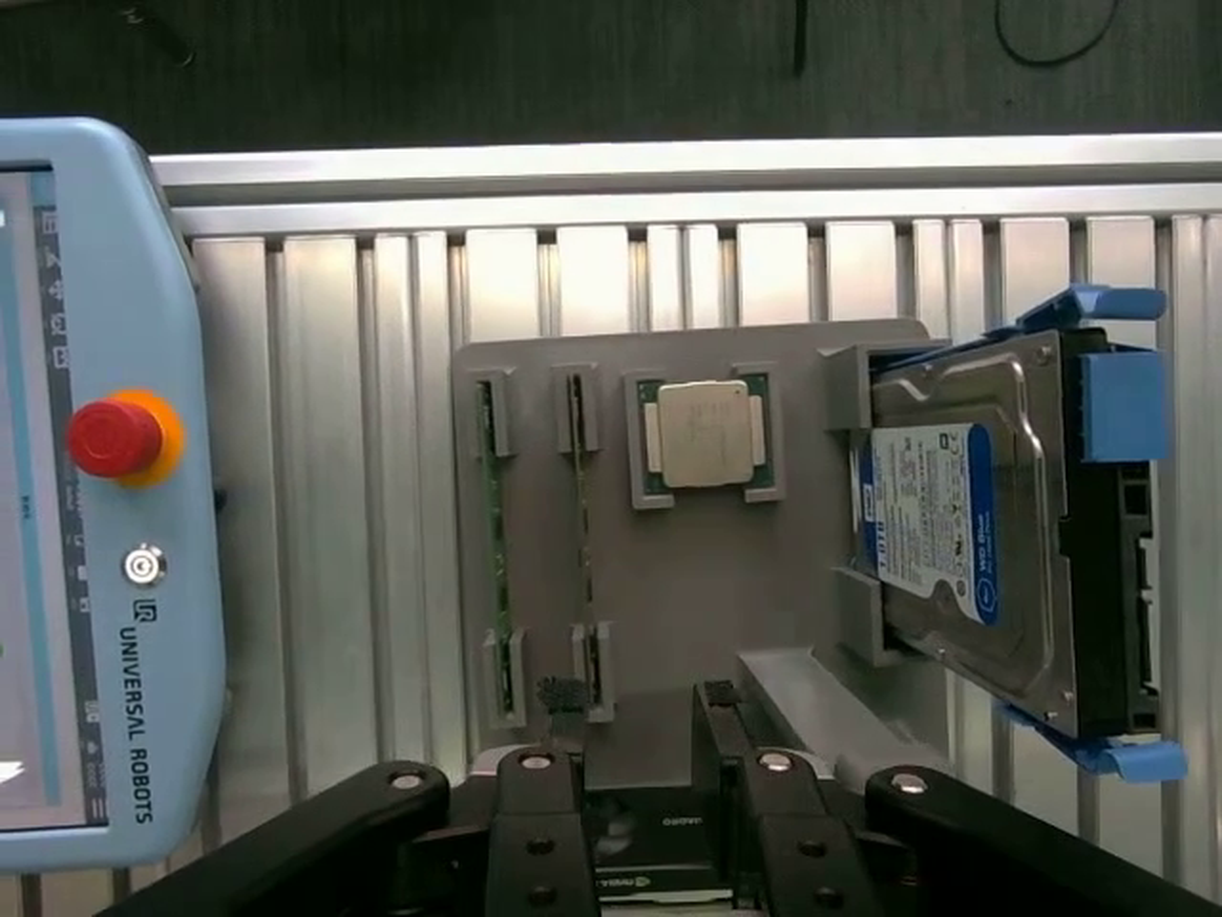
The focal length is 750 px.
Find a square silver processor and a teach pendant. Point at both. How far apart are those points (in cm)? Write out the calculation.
Square silver processor: at (705, 432), depth ~ 31.3 cm
Teach pendant: at (96, 497), depth ~ 29.1 cm
Difference across the image ~ 24.2 cm
Depth difference = 31.3 - 29.1 = 2.2 cm
Straight-line distance = sqrt(difference across the image**2 + depth difference**2) = sqrt(24.2**2 + 2.2**2) = 24.3 cm
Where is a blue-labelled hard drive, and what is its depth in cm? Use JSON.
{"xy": [955, 537], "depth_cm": 23.3}
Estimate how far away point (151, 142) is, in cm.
114.2
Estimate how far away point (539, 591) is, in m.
0.325
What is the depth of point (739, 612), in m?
0.329
